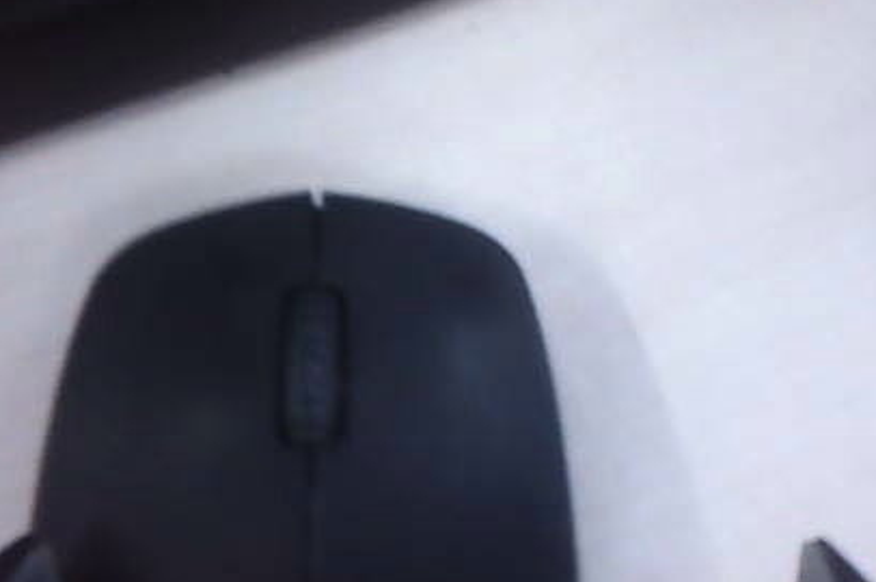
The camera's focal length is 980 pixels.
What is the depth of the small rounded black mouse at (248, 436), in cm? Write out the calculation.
Physical size ≈ 5.4 cm
Edge pixels: (50, 436), (559, 436)
Size in pixels = 559 - 50 = 509 px
Distance = focal length × physical size / size in pixels = 980 × 5.4 / 509 = 10.4 cm
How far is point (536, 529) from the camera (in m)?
0.105
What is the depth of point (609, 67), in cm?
15.2
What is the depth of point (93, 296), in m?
0.111
